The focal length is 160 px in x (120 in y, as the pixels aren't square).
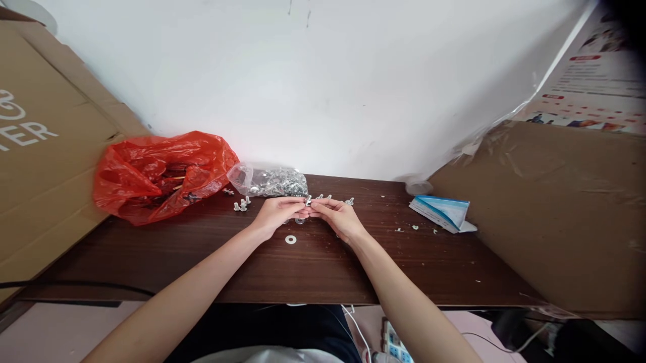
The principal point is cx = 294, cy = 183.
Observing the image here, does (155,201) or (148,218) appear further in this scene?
(155,201)

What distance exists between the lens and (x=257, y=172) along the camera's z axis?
0.454 meters

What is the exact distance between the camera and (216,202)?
1.222ft

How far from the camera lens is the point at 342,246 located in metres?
0.315

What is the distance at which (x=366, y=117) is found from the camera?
0.417 m

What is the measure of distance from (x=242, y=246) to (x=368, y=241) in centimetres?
19.5

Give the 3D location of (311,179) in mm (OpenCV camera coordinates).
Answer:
(51, -18, 496)

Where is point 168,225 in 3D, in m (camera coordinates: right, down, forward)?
(-0.248, 0.107, 0.319)

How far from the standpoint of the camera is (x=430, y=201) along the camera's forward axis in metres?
0.405

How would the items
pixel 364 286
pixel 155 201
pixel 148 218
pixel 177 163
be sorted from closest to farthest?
pixel 364 286 → pixel 148 218 → pixel 155 201 → pixel 177 163

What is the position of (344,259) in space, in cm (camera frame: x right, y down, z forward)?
(8.9, 18.0, 29.4)

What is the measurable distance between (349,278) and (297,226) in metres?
0.142

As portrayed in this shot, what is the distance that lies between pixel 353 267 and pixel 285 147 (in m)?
0.453

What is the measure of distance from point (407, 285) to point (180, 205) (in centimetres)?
40.7

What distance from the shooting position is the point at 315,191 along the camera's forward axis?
1.484 feet

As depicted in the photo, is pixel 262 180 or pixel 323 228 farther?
pixel 262 180

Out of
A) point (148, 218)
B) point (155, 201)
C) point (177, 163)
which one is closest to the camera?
point (148, 218)

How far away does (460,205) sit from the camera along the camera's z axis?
376 mm

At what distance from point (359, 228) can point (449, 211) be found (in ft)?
0.948

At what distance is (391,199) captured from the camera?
469 millimetres

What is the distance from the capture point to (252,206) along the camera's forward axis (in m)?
0.373

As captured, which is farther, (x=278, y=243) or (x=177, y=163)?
(x=177, y=163)

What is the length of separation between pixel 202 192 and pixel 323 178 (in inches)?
13.01
